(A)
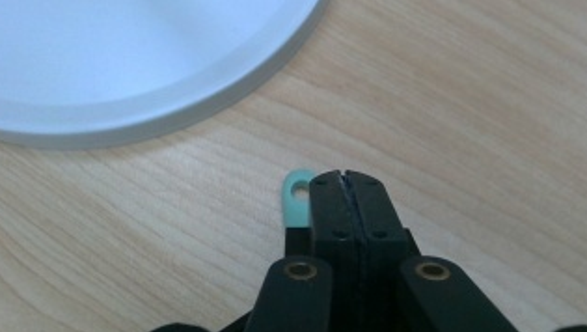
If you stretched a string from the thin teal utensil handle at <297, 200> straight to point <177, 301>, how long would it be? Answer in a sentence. The thin teal utensil handle at <297, 200> and point <177, 301> sit about 5.3 cm from each other.
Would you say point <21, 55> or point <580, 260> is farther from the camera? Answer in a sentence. Between point <21, 55> and point <580, 260>, the one lying at greater depth is point <21, 55>.
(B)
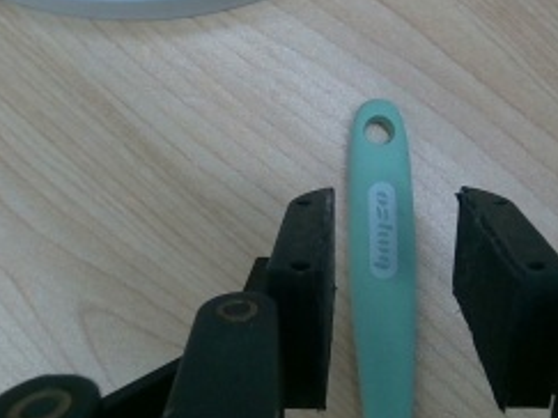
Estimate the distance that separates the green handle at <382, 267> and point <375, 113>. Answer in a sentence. The distance of the green handle at <382, 267> from point <375, 113> is about 4.1 cm.
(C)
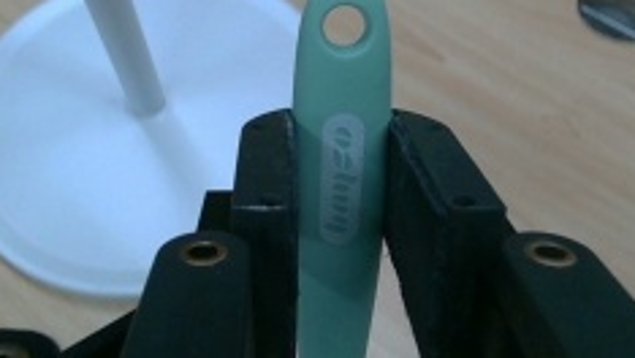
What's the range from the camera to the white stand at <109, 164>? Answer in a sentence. The z-distance from the camera to the white stand at <109, 164> is 29.8 cm.
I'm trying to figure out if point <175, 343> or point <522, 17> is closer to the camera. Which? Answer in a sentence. Of the two, point <175, 343> and point <522, 17>, the one nearest the camera is point <175, 343>.
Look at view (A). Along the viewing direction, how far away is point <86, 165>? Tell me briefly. Point <86, 165> lies at roughly 15.4 cm from the camera.
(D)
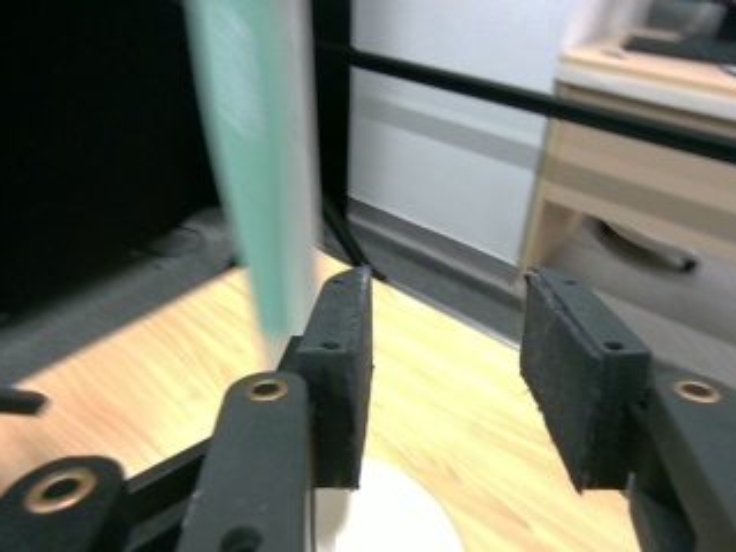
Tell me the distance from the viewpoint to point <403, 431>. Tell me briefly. The photo places point <403, 431> at a depth of 49.4 cm.
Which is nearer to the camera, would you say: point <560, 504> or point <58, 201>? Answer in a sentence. Of point <560, 504> and point <58, 201>, the camera is closer to point <560, 504>.
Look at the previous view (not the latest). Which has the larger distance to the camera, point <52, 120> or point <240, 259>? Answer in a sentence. Depth comparison of point <52, 120> and point <240, 259>: the farther is point <52, 120>.
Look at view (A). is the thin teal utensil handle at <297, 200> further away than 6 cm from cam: Yes.
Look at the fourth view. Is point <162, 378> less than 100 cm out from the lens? Yes.
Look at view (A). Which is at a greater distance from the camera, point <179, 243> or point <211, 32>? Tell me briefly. For point <179, 243> versus point <211, 32>, the deeper object is point <211, 32>.
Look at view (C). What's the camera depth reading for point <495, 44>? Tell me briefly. The z-distance from the camera to point <495, 44> is 35.2 cm.
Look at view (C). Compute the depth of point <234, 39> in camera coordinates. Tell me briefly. The camera's distance to point <234, 39> comes out to 33.5 cm.
